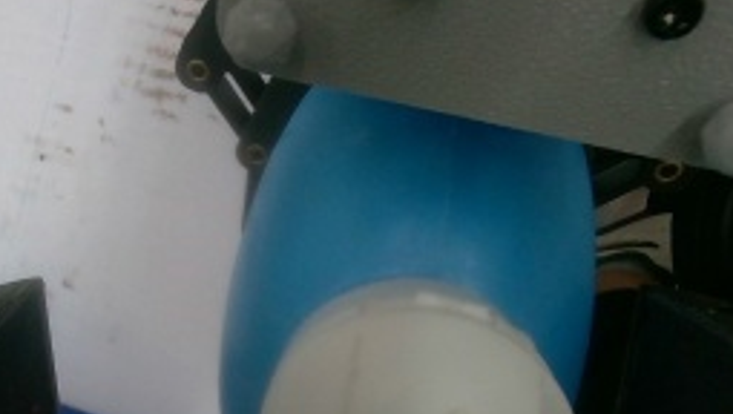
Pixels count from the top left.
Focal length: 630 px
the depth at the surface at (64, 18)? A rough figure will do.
roughly 34 cm
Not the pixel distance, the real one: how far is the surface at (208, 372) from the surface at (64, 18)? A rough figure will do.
roughly 22 cm
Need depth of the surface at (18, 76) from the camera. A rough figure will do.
roughly 34 cm
